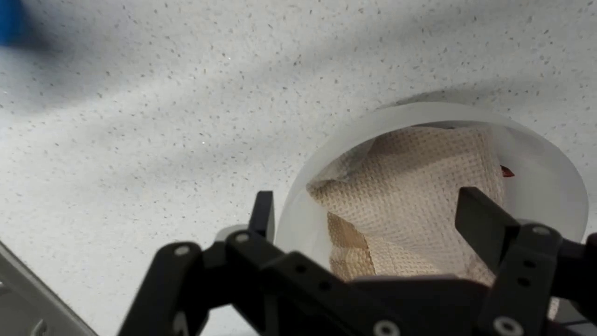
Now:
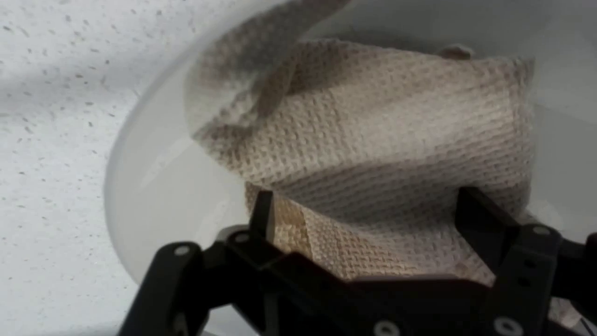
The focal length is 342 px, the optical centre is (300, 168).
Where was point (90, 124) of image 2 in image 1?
[232, 185]
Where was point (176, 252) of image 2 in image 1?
on the gripper
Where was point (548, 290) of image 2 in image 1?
on the gripper
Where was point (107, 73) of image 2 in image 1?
[248, 155]
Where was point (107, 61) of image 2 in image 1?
[249, 149]
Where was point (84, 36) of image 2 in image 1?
[240, 137]
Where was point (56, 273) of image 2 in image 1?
hidden
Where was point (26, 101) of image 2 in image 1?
[199, 173]
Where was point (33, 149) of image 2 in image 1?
[194, 201]
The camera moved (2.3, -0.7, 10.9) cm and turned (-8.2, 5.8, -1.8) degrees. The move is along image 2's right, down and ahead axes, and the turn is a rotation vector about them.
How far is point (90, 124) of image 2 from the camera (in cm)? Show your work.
In image 1: (232, 185)
Lens distortion: small
With the camera's turn undone = (232, 185) rotated by (8.2, -5.8, 1.8) degrees = (195, 133)
Parallax in x = 195 - 90 = 105 px
Pixels from centre = 195 - 300 = -105 px
Depth = (focal length × move right - pixels from centre × move ahead) / parallax = (342 × 2.3 - (-105) × 10.9) / 105 = (786.6 - (-1144.5)) / 105 = 1931.1 / 105 = 18.4 cm
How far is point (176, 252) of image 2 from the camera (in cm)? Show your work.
In image 1: it moves with the camera, so can't triangulate
Depth ≈ 10.7 cm
